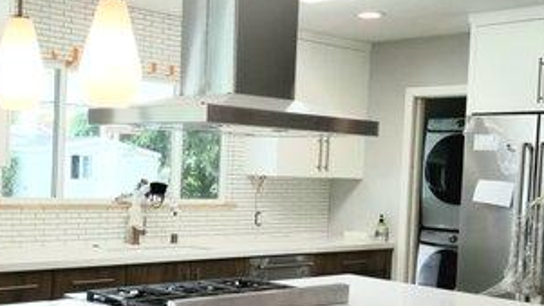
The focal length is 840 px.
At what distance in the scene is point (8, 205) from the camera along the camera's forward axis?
4.55m

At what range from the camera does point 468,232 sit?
16.1ft

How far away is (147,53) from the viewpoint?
524cm

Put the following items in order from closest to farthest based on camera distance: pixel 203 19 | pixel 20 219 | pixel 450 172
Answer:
1. pixel 203 19
2. pixel 20 219
3. pixel 450 172

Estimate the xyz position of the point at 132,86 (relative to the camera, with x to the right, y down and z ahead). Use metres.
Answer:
(-0.37, -0.18, 2.23)

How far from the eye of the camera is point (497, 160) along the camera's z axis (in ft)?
15.7

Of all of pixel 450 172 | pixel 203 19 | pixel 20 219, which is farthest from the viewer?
pixel 450 172

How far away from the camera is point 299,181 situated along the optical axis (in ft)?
20.6

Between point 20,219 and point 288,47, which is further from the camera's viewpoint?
point 20,219

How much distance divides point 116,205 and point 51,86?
805 millimetres

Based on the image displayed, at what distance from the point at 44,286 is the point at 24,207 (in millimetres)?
796

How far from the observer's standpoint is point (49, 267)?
12.9ft

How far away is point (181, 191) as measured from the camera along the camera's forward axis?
550 centimetres

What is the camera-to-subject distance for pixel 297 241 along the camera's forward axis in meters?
5.74

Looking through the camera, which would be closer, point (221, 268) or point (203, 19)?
point (203, 19)

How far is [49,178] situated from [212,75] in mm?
2086

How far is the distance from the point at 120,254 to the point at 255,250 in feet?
3.17

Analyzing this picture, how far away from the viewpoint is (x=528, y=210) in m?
4.64

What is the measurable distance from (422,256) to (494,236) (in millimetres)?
1154

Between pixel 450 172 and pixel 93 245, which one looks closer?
pixel 93 245

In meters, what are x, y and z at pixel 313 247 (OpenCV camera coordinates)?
(0.26, 0.60, 5.39)

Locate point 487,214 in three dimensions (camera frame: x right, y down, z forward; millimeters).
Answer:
(1210, 349, 4813)

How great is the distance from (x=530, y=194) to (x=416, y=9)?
4.15ft
